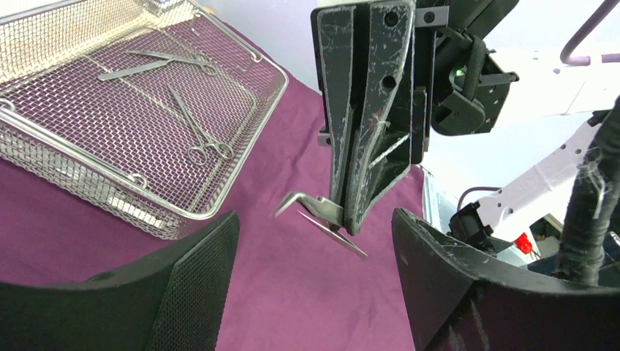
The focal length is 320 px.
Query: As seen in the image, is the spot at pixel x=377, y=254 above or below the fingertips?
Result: below
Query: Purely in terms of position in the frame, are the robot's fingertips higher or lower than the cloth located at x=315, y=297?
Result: higher
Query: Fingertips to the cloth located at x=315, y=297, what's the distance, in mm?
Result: 282mm
